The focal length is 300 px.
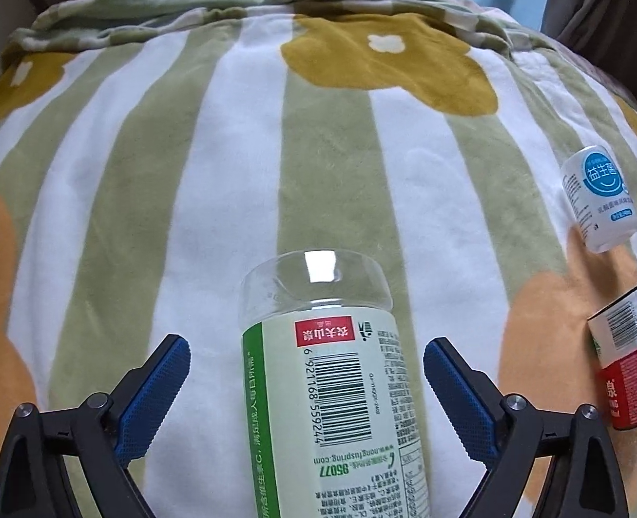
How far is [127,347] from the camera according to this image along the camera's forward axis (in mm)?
133

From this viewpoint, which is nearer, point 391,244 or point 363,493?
point 363,493

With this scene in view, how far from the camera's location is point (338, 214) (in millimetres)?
176

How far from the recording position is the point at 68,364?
12.1 cm

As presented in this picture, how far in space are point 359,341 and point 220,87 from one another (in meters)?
0.234

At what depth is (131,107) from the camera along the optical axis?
20.0 centimetres

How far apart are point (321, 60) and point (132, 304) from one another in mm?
264

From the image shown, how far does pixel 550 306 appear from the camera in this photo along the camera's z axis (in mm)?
153

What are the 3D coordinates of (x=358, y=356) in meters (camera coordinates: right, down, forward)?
(0.012, 0.028, 0.084)

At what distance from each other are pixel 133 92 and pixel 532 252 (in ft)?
1.173

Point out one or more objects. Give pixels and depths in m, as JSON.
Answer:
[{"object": "green-and-white label", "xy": [333, 420], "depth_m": 0.073}, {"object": "flowered blanket", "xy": [152, 211], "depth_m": 0.168}]

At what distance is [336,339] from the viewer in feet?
0.280

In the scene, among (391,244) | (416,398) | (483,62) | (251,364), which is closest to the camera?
(251,364)

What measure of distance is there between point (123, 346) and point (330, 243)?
12.9cm

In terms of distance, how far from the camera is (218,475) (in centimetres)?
10.7

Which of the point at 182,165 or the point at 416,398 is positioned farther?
the point at 182,165

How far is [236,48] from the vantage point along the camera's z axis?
0.835 ft

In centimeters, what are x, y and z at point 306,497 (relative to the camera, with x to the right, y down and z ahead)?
(-0.3, 6.5, 6.3)
